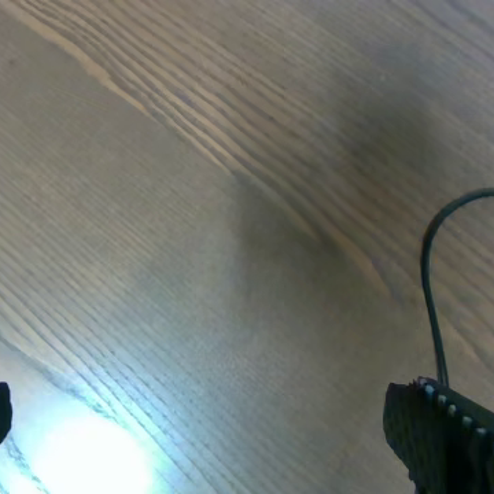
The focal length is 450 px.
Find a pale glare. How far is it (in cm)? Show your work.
Location: (93, 460)
Edge pixels: (41, 454), (146, 454)
Size in the image = 146 − 41 = 105 px
Physical size ≈ 7.0 cm
Depth = focal length × physical size / size in the image = 450 × 7.0 / 105 = 30.0 cm
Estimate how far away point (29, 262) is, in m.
0.319
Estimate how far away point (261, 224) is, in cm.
32.0
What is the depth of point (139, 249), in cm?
31.9
